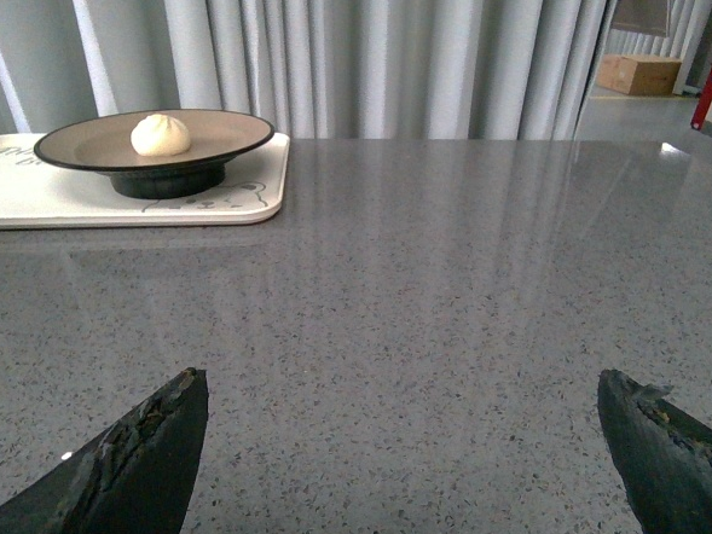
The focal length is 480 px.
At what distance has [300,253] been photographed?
38.0cm

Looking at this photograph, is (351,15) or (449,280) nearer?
(449,280)

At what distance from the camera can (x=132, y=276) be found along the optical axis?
346 mm

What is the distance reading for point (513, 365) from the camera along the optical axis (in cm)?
26.7

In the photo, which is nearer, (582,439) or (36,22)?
(582,439)

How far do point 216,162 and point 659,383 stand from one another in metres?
0.368

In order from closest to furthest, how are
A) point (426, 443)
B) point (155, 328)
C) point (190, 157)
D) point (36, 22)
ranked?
1. point (426, 443)
2. point (155, 328)
3. point (190, 157)
4. point (36, 22)

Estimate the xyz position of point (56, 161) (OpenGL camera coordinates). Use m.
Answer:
(-0.258, 0.091, -0.411)

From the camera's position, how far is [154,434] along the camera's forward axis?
0.255 ft

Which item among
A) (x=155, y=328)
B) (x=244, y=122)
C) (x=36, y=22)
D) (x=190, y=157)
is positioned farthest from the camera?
(x=36, y=22)

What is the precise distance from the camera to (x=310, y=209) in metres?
0.455

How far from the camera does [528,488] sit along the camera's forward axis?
197 mm

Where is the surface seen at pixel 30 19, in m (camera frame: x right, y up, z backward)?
(-0.414, 0.315, -0.611)

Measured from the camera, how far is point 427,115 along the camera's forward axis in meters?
0.696

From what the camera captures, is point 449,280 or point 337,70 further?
point 337,70

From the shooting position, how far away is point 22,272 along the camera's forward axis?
1.143 ft

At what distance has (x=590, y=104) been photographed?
0.693 metres

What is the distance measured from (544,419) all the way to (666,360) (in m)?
0.098

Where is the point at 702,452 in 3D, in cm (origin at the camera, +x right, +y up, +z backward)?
(5.3, -2.9, -7.3)

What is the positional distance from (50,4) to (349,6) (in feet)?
1.265

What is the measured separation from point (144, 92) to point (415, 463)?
0.630m

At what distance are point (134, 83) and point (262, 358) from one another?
1.742 feet

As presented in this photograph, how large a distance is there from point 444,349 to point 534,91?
534mm
